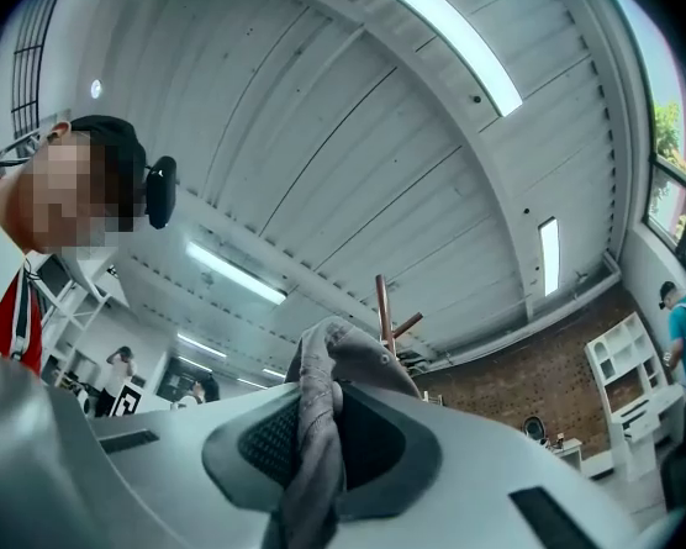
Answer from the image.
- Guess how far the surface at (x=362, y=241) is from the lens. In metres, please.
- Seen from the camera, the surface at (x=362, y=241) lies at a depth of 1.776m.
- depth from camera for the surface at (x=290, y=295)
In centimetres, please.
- The range from the camera to the surface at (x=290, y=295) is 241.8cm.
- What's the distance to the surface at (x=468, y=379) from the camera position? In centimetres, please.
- In this image, the depth of the surface at (x=468, y=379) is roughly 266.2cm.
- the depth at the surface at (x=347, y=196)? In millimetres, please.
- The distance between the lens and the surface at (x=347, y=196) is 1485mm.
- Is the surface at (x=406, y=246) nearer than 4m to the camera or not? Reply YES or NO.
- YES
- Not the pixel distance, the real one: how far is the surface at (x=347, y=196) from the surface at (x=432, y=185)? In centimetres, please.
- From the surface at (x=347, y=196) to the surface at (x=432, y=185) it is 69.3cm.
